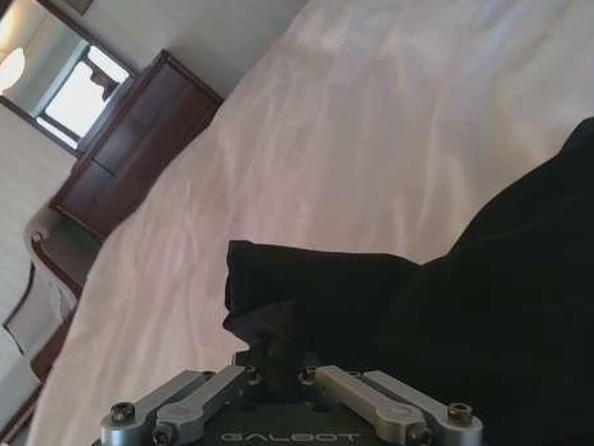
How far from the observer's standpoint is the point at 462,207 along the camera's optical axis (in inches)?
13.81

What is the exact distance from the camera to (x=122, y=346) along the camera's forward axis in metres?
0.730

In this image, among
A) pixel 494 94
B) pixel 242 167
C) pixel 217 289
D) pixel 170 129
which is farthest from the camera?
pixel 170 129

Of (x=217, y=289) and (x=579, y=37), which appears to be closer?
(x=579, y=37)

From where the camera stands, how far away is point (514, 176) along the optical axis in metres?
0.331

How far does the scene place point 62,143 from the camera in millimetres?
3223

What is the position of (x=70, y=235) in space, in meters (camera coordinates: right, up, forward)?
(-1.456, -0.081, 3.110)

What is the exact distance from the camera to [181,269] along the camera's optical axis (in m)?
0.729

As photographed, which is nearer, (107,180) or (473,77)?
(473,77)

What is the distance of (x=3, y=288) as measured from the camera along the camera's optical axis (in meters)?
3.525

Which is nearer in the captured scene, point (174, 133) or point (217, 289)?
point (217, 289)

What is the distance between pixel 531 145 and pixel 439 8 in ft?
0.983

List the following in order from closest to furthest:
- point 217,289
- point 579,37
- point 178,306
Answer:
point 579,37 → point 217,289 → point 178,306

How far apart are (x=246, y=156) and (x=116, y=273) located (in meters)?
0.558

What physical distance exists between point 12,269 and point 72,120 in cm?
121.2

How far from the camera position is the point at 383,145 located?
49.3 centimetres

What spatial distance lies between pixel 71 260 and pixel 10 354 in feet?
4.553

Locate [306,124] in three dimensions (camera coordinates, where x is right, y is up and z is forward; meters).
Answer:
(0.012, 0.134, 0.697)

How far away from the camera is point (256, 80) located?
1254 mm

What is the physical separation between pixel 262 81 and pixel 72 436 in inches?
32.87

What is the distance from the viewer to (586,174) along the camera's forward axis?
262mm

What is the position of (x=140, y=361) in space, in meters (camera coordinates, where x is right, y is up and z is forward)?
(-0.199, -0.178, 0.621)

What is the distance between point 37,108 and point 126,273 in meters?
2.568
